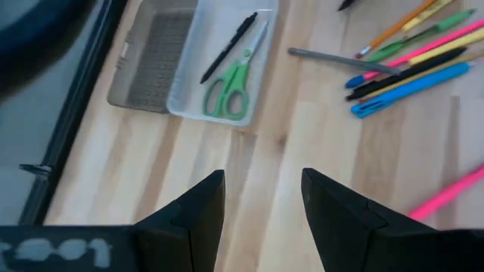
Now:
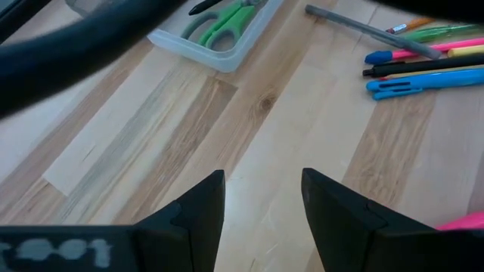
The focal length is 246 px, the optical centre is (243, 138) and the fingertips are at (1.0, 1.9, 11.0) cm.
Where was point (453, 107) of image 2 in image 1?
[420, 109]
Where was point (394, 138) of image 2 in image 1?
[380, 145]
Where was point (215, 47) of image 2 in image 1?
[230, 110]
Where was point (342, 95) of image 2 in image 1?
[335, 120]
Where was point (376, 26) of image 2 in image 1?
[347, 53]
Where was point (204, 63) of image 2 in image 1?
[225, 123]
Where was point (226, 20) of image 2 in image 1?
[231, 80]
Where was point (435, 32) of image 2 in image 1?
[394, 48]
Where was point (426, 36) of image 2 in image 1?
[388, 53]
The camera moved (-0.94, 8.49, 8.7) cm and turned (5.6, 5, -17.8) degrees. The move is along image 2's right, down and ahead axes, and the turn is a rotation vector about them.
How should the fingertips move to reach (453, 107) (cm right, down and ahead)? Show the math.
Same point in image 1: (420, 109)
Lens distortion: small
With the camera's turn undone = (420, 109) rotated by (-5.6, -5, 17.8) degrees = (387, 183)
Shift in y = 183 - 107 = 76 px
Pixels from centre = 183 - 138 = 45 px
Depth = (focal length * move down - pixels from centre * move ahead) / shift = (246 * 8.49 - 45 * 8.7) / 76 = (2088.54 - 391.5) / 76 = 1697.04 / 76 = 22.3 cm
Right of the camera ~ 19.3 cm
Down from the camera ~ -2.9 cm
From the fingertips = (right, down, depth) - fingertips = (19.3, -2.9, 22.3) - (1.0, 1.9, 11.0) = (18.3, -4.8, 11.3) cm
Between the fingers? no
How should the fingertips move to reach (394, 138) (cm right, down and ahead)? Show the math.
Same point in image 1: (380, 145)
Lens distortion: small
With the camera's turn undone = (380, 145) rotated by (-5.6, -5, 17.8) degrees = (343, 205)
Shift in y = 205 - 138 = 67 px
Pixels from centre = 205 - 138 = 67 px
Depth = (focal length * move down - pixels from centre * move ahead) / shift = (246 * 8.49 - 67 * 8.7) / 67 = (2088.54 - 582.9) / 67 = 1505.64 / 67 = 22.5 cm
Right of the camera = (x - centre x) * depth / focal length = (394 - 243) * 22.5 / 246 = 13.8 cm
Down from the camera = (y - centre y) * depth / focal length = (138 - 138) * 22.5 / 246 = 0.0 cm
From the fingertips = (right, down, depth) - fingertips = (13.8, 0.0, 22.5) - (1.0, 1.9, 11.0) = (12.8, -1.9, 11.5) cm
Between the fingers? no
